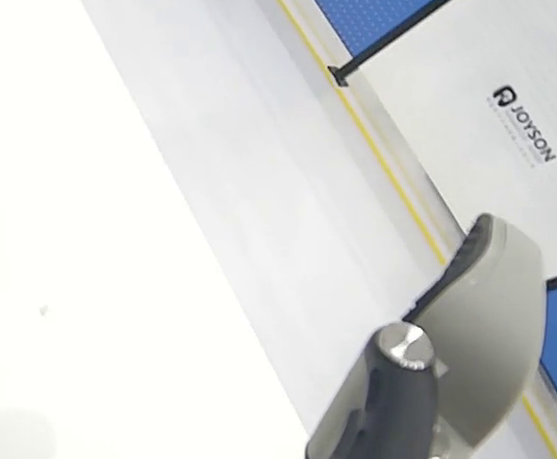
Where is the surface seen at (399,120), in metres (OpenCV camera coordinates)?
(0.616, -0.583, 2.886)

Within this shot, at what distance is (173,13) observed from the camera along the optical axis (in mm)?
1842

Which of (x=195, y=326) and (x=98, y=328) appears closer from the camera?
(x=98, y=328)

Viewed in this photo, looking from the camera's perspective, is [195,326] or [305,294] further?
[305,294]

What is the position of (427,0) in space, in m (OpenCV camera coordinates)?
(0.728, -1.149, 2.676)

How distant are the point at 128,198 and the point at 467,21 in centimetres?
265.8

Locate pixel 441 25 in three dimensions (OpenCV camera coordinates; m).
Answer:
(0.793, -1.017, 2.684)

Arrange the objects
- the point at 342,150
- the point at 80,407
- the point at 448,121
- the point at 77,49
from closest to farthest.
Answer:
the point at 80,407 < the point at 77,49 < the point at 342,150 < the point at 448,121

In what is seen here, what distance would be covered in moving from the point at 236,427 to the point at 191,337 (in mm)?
75

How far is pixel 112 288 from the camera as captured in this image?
34.3 cm

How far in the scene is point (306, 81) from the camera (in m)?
2.55

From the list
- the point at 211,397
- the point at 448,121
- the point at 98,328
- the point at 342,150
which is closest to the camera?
the point at 98,328

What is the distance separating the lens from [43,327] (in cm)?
28.7

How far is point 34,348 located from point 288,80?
7.356ft

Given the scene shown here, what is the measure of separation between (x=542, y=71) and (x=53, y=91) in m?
2.66

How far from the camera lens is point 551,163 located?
264.8cm

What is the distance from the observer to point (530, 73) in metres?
2.58

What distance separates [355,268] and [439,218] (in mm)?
1115

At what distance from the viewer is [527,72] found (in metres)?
2.59

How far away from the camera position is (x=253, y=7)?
2489 mm

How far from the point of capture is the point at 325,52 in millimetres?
2947

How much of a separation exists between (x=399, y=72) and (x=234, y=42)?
3.524 feet

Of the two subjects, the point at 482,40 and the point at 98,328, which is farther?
the point at 482,40
